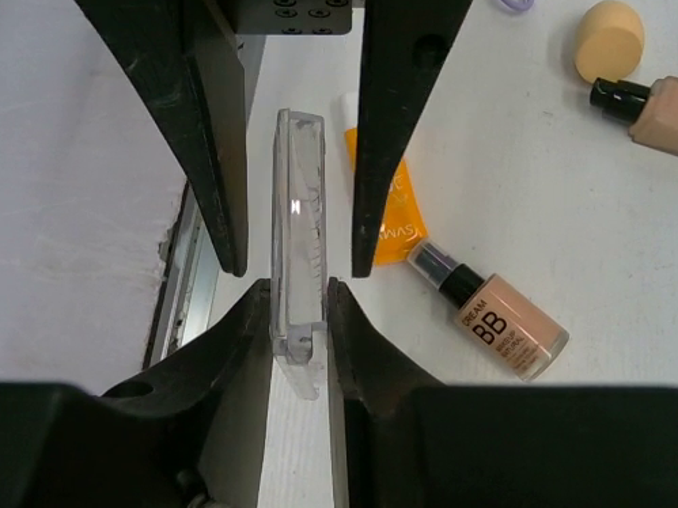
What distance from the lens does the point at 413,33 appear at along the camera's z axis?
11.1cm

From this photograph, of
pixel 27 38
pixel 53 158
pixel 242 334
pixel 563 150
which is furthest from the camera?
pixel 27 38

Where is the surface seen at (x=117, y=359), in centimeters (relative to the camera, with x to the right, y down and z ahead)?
(-14.4, 6.8, 34.3)

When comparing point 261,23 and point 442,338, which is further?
point 442,338

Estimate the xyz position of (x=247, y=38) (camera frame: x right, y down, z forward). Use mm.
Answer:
(-70, -164, 398)

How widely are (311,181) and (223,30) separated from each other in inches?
2.16

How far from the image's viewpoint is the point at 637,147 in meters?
0.337

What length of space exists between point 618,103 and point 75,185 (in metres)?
0.370

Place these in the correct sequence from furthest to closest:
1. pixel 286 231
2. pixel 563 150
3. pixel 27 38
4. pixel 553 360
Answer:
pixel 27 38
pixel 563 150
pixel 553 360
pixel 286 231

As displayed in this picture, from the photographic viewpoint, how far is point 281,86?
0.380m

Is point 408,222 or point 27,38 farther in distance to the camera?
point 27,38

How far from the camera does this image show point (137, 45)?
114 millimetres

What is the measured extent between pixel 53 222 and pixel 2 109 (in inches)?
4.52

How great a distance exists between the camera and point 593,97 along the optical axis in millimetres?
329

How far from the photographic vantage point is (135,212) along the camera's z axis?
368mm

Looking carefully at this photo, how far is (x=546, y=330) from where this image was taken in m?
0.287

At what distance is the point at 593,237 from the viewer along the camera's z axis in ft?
1.074

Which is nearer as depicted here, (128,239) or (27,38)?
(128,239)

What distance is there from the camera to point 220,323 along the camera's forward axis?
0.360ft

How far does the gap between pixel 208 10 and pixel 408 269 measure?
0.752ft

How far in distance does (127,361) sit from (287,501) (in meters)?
0.134

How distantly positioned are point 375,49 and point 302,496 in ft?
0.894

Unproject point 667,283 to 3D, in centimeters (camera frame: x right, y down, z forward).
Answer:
(19.3, 1.7, 31.6)
